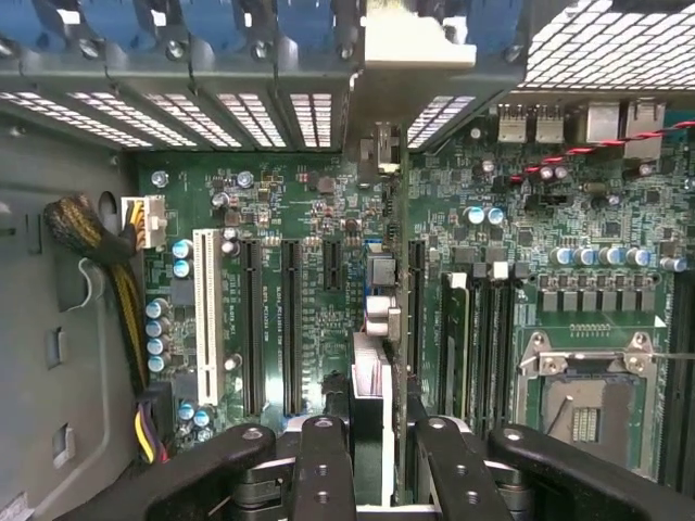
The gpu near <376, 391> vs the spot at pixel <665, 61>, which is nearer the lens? The gpu near <376, 391>
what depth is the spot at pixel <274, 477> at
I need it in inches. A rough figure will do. 4 in
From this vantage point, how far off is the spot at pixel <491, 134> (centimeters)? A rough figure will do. 21 cm
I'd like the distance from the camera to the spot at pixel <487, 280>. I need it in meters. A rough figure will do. 0.21 m
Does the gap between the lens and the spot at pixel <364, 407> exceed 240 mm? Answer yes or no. No
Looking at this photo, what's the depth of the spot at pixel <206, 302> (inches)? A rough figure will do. 8 in
